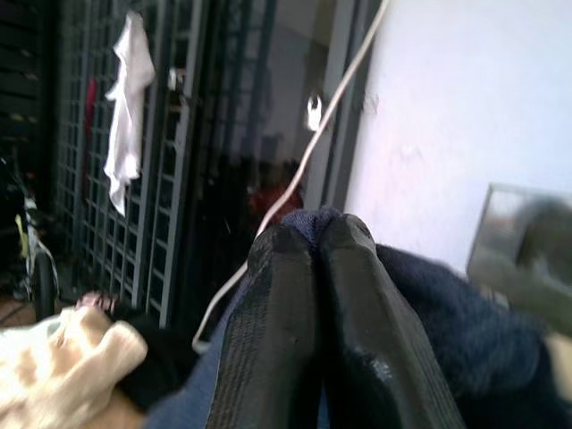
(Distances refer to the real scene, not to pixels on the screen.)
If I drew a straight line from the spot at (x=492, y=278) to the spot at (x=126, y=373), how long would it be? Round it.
51 cm
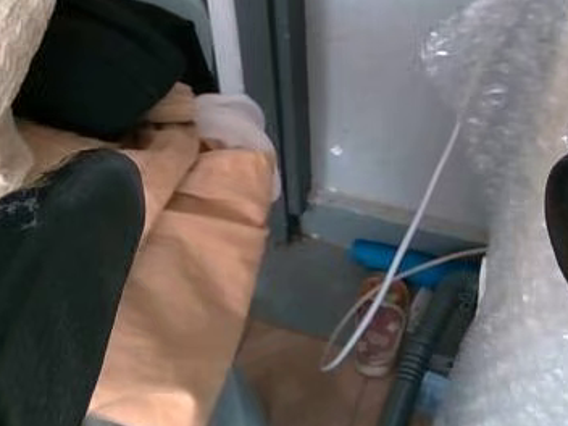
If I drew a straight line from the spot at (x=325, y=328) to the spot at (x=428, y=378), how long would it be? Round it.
16 cm
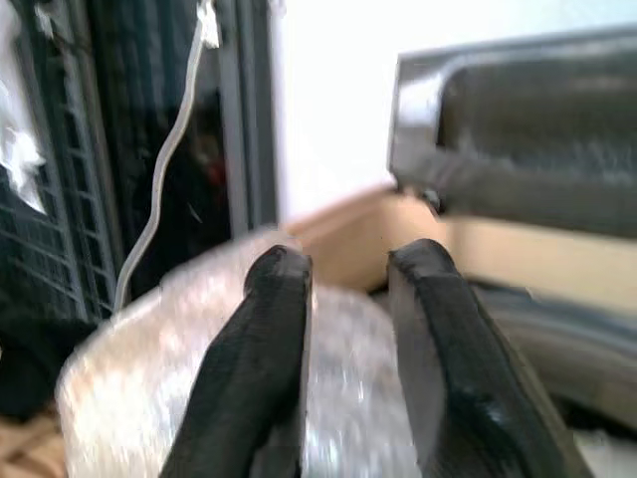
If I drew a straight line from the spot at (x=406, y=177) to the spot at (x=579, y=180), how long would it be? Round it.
17 cm
